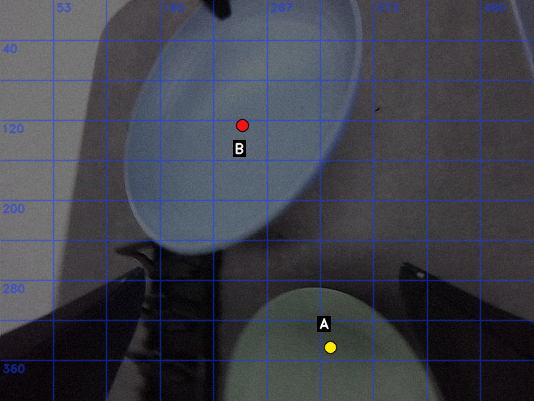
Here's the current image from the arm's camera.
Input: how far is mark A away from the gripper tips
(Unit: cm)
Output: 23.1
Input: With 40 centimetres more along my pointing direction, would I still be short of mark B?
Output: no
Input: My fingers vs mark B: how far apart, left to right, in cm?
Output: left: 2.3
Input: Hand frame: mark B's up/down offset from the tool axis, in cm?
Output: up: 2.5
